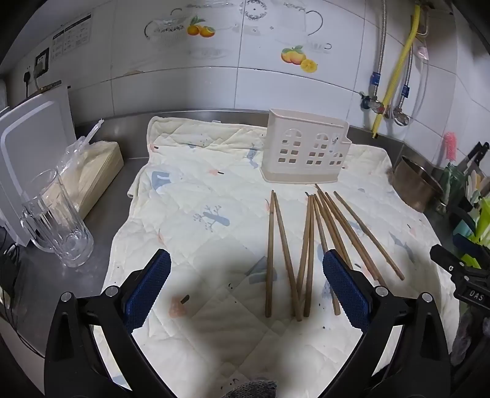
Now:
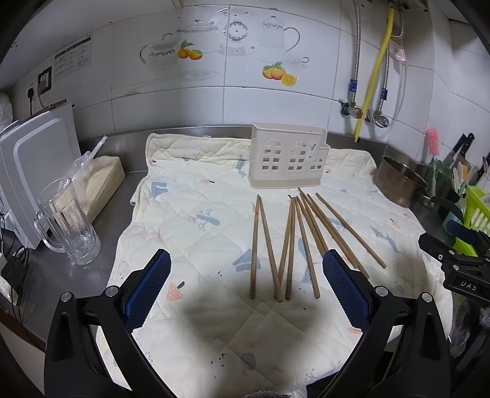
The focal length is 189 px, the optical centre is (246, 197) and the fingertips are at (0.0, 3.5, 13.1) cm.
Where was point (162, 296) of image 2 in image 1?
[164, 311]
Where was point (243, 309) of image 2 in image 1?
[257, 329]
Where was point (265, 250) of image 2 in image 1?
[282, 257]
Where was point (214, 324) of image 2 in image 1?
[223, 345]
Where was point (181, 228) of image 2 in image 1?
[184, 227]
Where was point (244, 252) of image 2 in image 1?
[258, 260]
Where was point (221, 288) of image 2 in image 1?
[232, 304]
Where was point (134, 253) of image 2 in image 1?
[130, 257]
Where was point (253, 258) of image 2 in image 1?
[268, 268]
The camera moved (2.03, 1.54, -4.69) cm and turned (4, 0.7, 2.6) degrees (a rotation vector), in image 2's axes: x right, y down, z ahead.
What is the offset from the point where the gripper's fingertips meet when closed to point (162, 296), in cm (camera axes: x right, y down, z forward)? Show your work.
Match in image 1: (164, 311)
Lens distortion: too large to triangulate
Estimated depth: about 20.7 cm
Right of the camera: about -11.1 cm
Down from the camera: about 13.1 cm
From the fingertips = (right, down, depth) - fingertips = (-11.1, 13.1, 20.7) - (0.0, 3.5, 13.1) = (-11.1, 9.6, 7.6) cm
Would the fingertips close on that exact spot? no
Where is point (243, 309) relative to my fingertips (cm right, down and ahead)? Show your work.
Match in image 1: (257, 329)
Lens distortion: too large to triangulate
Estimated depth: about 20.7 cm
Right of the camera: about -0.3 cm
Down from the camera: about 14.1 cm
From the fingertips = (right, down, depth) - fingertips = (-0.3, 14.1, 20.7) - (0.0, 3.5, 13.1) = (-0.3, 10.6, 7.6) cm
Would the fingertips close on that exact spot? no
